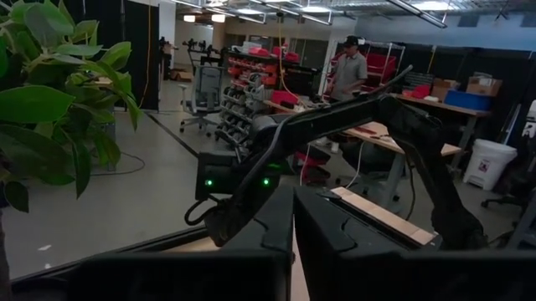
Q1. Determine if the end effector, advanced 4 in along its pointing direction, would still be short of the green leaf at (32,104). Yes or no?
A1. No

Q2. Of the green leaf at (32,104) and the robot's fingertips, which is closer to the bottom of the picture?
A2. The robot's fingertips are nearer the bottom of the picture than the green leaf at (32,104).

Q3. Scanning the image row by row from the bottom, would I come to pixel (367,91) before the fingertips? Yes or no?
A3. No.

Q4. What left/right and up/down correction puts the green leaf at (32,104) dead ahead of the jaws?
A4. Approximately 6.3 in left and 1.0 in up.

